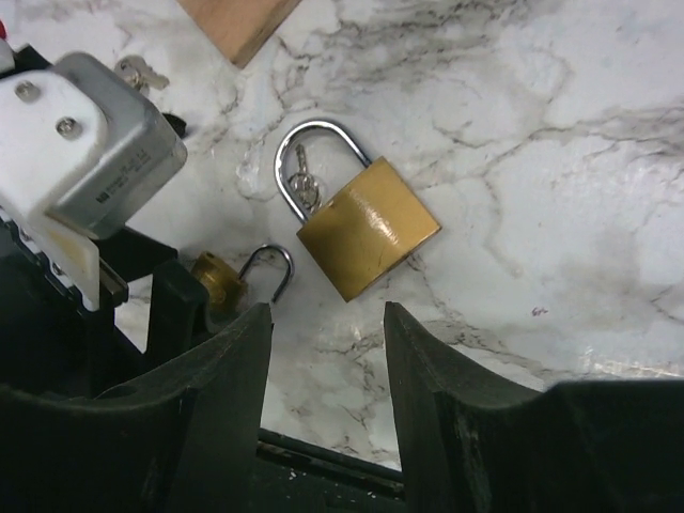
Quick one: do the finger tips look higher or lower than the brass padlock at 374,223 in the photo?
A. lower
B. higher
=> A.
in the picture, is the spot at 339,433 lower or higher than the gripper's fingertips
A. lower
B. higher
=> A.
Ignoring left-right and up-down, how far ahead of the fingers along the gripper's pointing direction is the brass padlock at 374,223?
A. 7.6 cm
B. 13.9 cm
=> A.
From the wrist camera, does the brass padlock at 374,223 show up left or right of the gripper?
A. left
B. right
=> B.
